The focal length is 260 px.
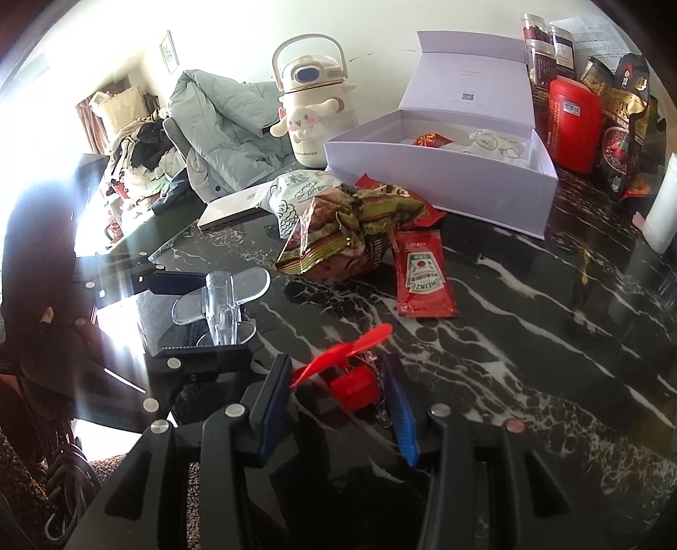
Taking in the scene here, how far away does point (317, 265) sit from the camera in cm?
15.8

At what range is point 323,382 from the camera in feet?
0.43

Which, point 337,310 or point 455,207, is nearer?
point 337,310

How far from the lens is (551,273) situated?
0.15 metres

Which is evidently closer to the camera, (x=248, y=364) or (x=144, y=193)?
(x=248, y=364)

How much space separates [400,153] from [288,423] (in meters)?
0.22

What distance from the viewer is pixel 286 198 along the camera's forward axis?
0.652 feet

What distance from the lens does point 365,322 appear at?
0.15 meters

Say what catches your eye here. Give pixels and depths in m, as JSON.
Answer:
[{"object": "ketchup sachet", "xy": [423, 275], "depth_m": 0.159}]

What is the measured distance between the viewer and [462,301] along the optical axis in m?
0.15

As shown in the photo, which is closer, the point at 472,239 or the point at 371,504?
the point at 371,504

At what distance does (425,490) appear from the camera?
8.5 centimetres

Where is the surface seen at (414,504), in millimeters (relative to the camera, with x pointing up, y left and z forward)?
(-92, -34, 81)

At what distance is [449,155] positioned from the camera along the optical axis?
0.572 feet

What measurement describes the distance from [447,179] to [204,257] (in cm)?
24.0

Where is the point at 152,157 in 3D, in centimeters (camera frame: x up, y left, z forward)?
(107.2, 145.3, 146.6)

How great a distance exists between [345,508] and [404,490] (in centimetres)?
2.7

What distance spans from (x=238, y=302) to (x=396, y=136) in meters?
0.36
